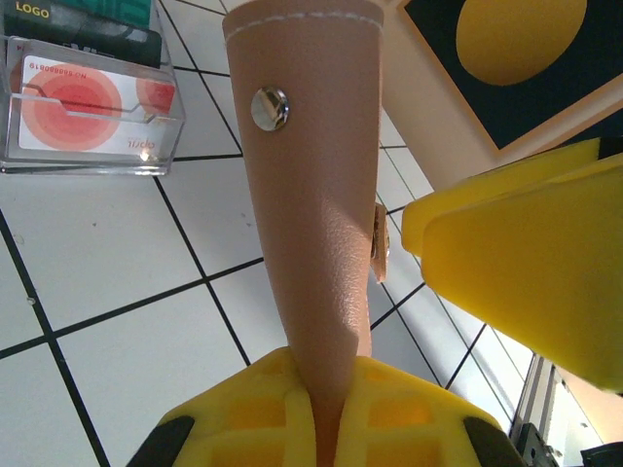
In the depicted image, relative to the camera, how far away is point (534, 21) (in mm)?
585

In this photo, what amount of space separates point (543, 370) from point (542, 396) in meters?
0.063

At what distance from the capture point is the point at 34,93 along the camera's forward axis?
207mm

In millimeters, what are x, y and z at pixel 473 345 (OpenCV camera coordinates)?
(210, 141, 491)

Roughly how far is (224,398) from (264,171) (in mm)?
41

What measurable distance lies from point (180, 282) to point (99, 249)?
0.054 metres

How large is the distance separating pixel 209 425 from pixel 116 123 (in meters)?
0.238

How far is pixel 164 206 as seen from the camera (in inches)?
10.94

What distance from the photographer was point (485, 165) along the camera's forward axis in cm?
65.5

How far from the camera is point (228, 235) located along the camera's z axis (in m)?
0.304

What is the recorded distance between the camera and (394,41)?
70.4cm

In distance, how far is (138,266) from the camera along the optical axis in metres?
0.243

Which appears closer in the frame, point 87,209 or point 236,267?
point 87,209

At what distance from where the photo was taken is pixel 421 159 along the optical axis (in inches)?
27.99

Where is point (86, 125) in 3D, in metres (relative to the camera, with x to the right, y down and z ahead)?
(-0.137, -0.068, 0.234)

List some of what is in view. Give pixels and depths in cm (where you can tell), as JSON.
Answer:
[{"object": "pink-white card", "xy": [92, 108], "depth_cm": 23.2}, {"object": "clear stand", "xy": [98, 163]}]

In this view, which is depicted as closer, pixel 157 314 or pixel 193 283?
pixel 157 314

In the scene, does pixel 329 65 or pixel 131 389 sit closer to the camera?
pixel 329 65
